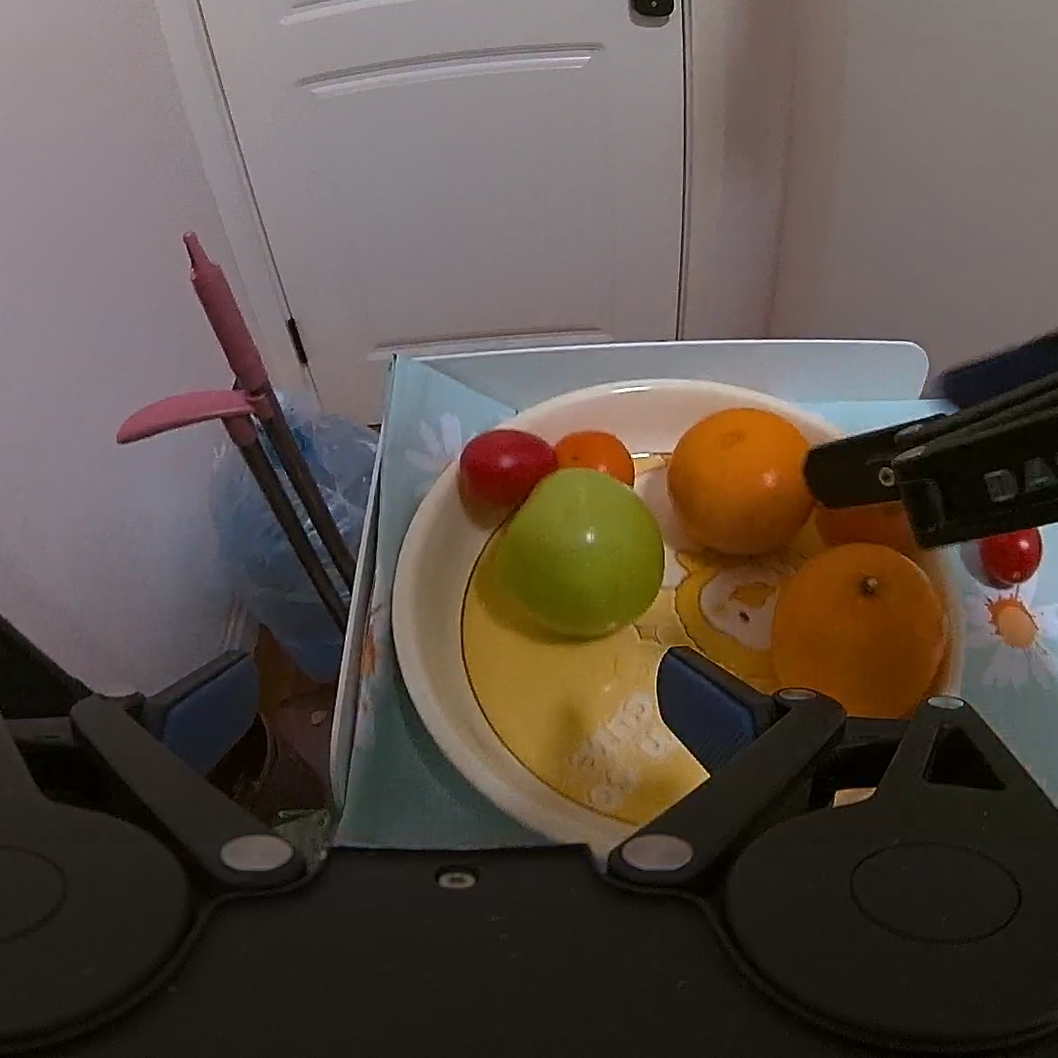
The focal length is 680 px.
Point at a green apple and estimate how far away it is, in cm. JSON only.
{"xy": [577, 553], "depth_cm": 21.0}
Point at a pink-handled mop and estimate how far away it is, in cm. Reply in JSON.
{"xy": [233, 331], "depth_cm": 40.7}
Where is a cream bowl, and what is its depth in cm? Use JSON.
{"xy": [426, 602], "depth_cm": 23.3}
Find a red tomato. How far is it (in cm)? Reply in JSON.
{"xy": [503, 464], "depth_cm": 24.5}
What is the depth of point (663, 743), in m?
0.208
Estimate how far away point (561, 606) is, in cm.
21.5
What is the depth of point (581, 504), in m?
0.215
